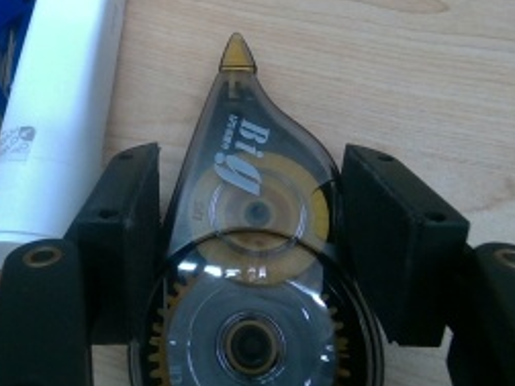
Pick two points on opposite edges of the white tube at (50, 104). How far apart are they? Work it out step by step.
Real size ~ 2.1 cm
Opposite edges: (13, 93), (105, 122)
Apparent size = sqrt((105 - 13)**2 + (122 - 93)**2) = 96 px
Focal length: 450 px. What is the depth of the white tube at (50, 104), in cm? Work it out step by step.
Distance = focal length * real size / apparent size = 450 * 2.1 / 96 = 9.8 cm
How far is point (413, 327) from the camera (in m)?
0.071
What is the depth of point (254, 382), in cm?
7.3
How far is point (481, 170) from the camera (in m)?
0.116
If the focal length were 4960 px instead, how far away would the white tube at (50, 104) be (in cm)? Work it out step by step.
Distance = focal length * real size / apparent size = 4960 * 2.1 / 96 = 108.5 cm
